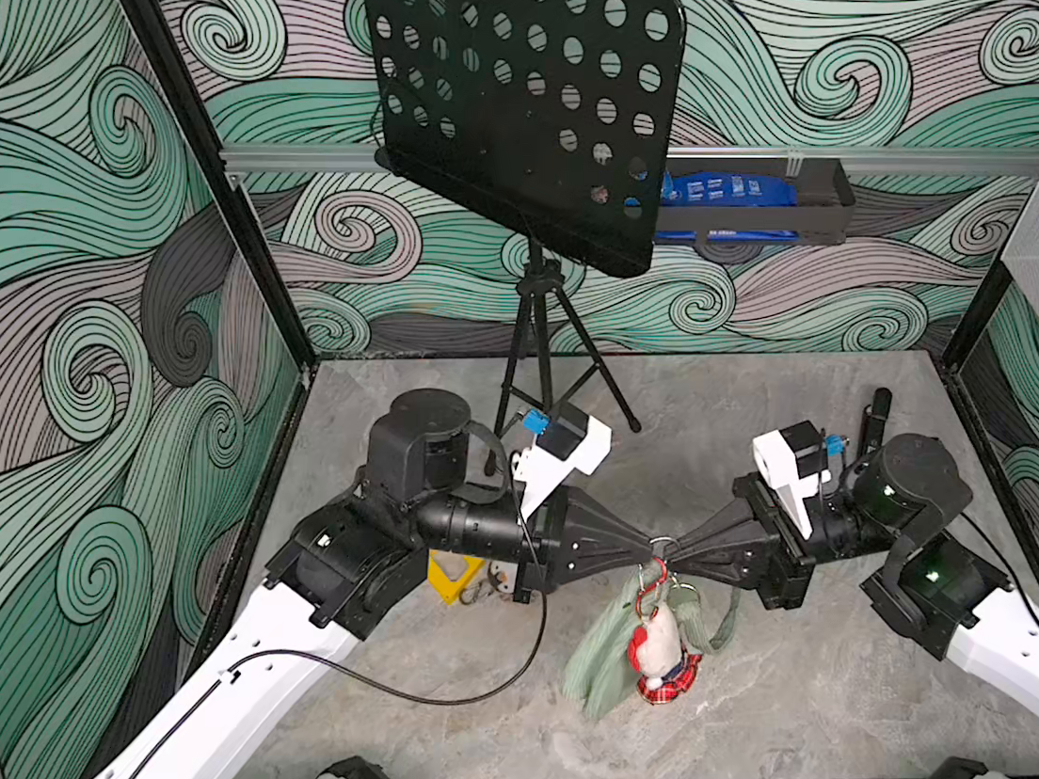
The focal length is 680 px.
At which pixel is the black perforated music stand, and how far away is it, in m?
(541, 93), 0.683 m
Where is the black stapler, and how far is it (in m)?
(876, 414), 1.104 m
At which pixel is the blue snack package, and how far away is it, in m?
(698, 188), 0.944 m
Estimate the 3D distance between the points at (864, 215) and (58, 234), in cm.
104.2
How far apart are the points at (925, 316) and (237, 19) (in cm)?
113.7
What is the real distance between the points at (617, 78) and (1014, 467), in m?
0.907
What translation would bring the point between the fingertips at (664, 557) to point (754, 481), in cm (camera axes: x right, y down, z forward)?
7.8, -5.9, 2.4
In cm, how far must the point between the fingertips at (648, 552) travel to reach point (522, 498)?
11.0
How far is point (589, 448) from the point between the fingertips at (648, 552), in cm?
11.4
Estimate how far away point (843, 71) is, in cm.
89.5
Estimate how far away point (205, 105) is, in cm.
91.9
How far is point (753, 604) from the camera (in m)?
0.930
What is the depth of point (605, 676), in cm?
55.8
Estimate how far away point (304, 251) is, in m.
1.115
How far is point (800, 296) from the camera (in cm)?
118.2
